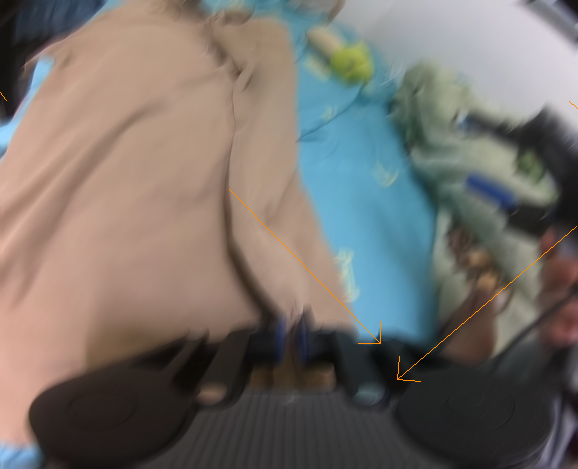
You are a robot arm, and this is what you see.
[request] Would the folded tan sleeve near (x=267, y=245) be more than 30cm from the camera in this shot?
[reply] no
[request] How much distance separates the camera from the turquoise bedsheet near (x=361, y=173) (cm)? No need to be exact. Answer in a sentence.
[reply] In this image, the depth of the turquoise bedsheet near (x=361, y=173) is roughly 33cm.
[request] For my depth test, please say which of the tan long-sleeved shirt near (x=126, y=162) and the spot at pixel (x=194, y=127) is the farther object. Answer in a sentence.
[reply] In terms of distance to the camera, between the tan long-sleeved shirt near (x=126, y=162) and the spot at pixel (x=194, y=127) the larger belongs to the spot at pixel (x=194, y=127).
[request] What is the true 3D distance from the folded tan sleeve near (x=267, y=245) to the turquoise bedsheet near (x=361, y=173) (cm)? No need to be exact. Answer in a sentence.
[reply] The segment joining the folded tan sleeve near (x=267, y=245) and the turquoise bedsheet near (x=361, y=173) has a length of 21cm.
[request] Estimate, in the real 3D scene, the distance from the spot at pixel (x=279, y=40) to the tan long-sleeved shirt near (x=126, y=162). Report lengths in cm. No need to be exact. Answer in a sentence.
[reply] The vector from the spot at pixel (x=279, y=40) to the tan long-sleeved shirt near (x=126, y=162) has a length of 36cm.
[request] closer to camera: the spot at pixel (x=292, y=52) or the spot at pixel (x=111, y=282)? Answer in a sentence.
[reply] Of the spot at pixel (x=292, y=52) and the spot at pixel (x=111, y=282), the camera is closer to the spot at pixel (x=111, y=282).
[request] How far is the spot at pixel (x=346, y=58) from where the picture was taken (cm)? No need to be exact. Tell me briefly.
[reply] The depth of the spot at pixel (x=346, y=58) is 47cm.
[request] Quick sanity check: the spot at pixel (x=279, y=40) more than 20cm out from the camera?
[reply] yes
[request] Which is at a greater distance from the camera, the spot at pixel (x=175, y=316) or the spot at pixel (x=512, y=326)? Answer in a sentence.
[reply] Of the two, the spot at pixel (x=175, y=316) and the spot at pixel (x=512, y=326), the farther is the spot at pixel (x=512, y=326).
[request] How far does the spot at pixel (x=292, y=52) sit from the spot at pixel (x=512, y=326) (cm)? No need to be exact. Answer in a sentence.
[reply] Between the spot at pixel (x=512, y=326) and the spot at pixel (x=292, y=52), the distance is 56cm.
